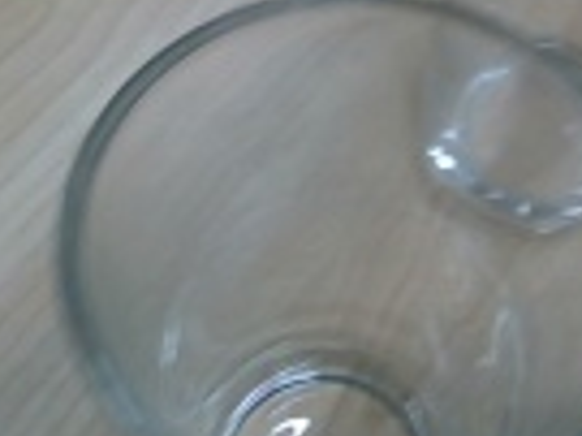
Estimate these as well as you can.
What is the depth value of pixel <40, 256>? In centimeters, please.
21.6 centimeters.
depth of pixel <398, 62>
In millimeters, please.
117 millimeters.
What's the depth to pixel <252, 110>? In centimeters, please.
12.2 centimeters.
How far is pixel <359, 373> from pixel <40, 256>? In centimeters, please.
7.7 centimeters.
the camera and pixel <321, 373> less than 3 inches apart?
No.
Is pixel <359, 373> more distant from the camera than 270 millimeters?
No.
